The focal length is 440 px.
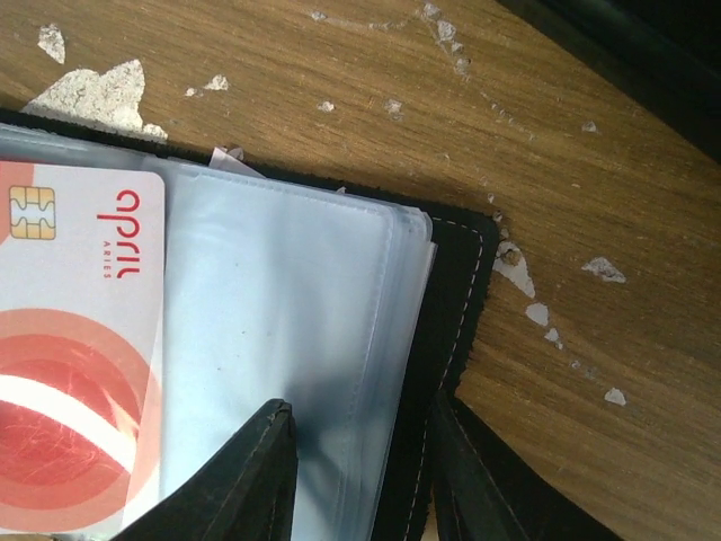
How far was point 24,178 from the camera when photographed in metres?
0.093

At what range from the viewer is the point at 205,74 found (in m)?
0.105

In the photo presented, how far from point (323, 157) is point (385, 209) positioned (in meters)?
0.023

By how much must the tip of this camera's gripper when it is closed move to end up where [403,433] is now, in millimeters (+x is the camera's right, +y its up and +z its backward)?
(9, -3, -2)

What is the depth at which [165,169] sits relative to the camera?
9.9 centimetres

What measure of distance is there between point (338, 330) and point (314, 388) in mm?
14

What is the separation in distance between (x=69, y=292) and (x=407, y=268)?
2.97 inches

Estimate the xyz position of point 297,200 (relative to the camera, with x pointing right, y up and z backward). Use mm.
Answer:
(-13, 15, -93)

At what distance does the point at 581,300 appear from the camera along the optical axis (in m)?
0.092

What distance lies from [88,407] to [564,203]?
0.117 metres

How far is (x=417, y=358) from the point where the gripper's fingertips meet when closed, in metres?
0.018

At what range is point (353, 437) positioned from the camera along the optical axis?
0.093 metres

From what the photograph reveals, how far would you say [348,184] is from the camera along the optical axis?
0.328 ft

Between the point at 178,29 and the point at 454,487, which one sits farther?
the point at 178,29

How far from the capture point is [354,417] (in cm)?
9.3

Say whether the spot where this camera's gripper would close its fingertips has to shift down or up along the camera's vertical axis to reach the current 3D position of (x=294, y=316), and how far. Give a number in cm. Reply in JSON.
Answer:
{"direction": "up", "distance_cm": 2.4}

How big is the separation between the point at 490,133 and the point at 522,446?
6.8 centimetres

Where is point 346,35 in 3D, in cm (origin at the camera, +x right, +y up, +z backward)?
(-0.4, 5.4, -9.9)

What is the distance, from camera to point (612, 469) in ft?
0.303

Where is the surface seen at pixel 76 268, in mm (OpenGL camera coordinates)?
(-64, 1, -97)

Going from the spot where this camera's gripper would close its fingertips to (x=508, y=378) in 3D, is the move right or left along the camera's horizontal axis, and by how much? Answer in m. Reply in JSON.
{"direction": "right", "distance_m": 0.031}

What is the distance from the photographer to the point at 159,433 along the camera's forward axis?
0.339ft

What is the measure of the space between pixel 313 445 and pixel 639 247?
80 millimetres
